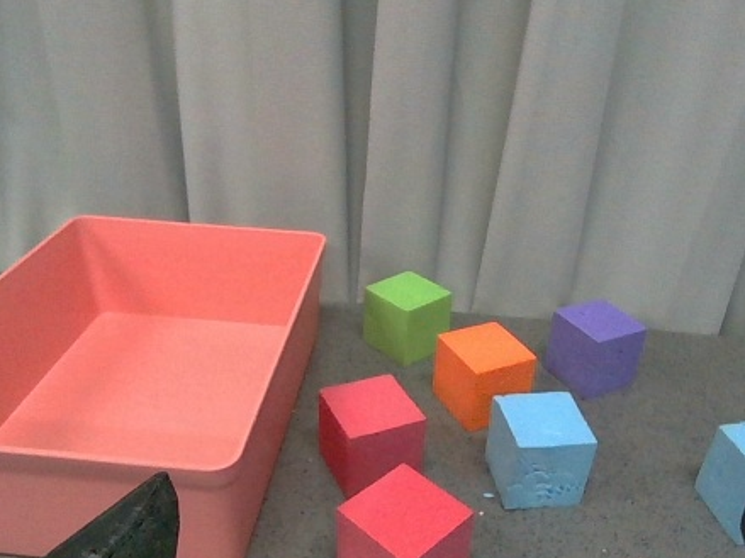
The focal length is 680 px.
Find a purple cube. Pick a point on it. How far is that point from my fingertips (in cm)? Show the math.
Where the fingertips would meet: at (452, 518), depth ~ 10.2 cm
Purple cube: at (594, 341), depth ~ 57.8 cm
Forward = object depth - fingertip depth = 57.8 - 10.2 = 47.6 cm
Right of the fingertips ~ 16.4 cm
Down from the fingertips ~ -5.1 cm
Distance = sqrt(forward**2 + right**2 + down**2) = sqrt(47.6**2 + 16.4**2 + (-5.1)**2) = 50.6 cm
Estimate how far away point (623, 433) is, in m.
0.57
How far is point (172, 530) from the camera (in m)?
0.10
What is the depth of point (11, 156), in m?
0.70
